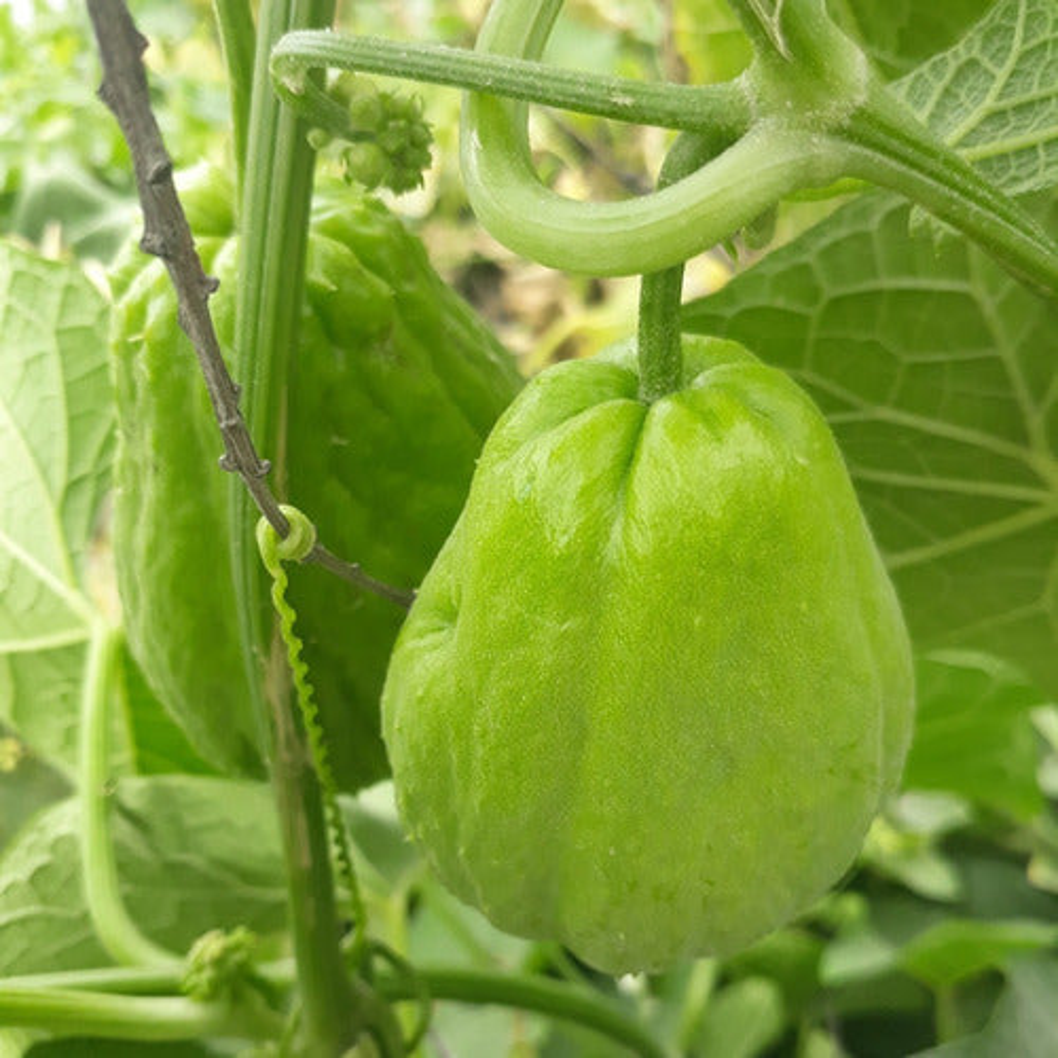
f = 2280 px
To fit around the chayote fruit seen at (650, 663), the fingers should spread 9 cm.
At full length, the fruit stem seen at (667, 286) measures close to 5 cm.
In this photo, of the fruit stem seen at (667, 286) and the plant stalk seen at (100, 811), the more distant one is the plant stalk.
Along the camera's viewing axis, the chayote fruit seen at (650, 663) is 41 cm out.
